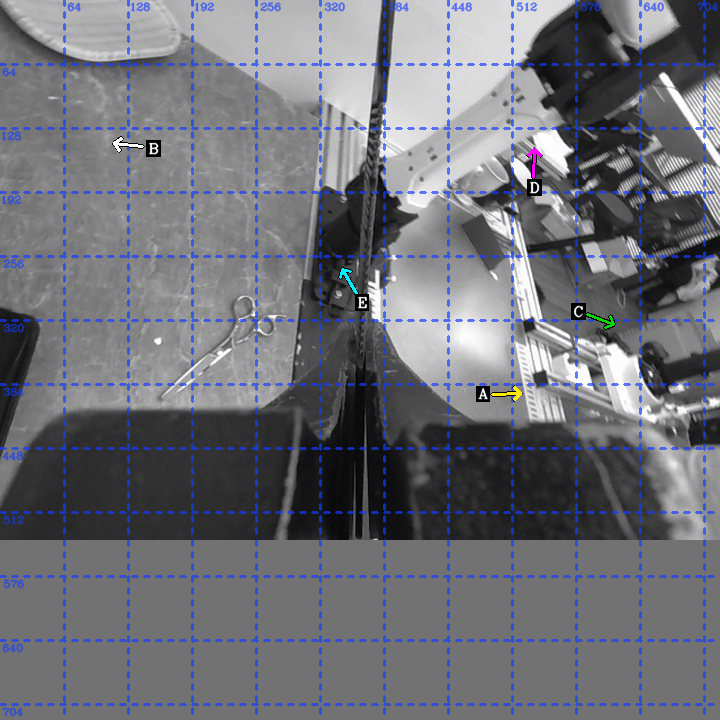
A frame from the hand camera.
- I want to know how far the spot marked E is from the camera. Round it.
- 61 cm
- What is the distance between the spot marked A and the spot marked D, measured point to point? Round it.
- 85 cm
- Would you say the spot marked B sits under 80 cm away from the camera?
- yep
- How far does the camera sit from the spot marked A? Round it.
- 78 cm
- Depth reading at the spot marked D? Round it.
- 134 cm
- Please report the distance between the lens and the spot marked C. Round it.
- 344 cm
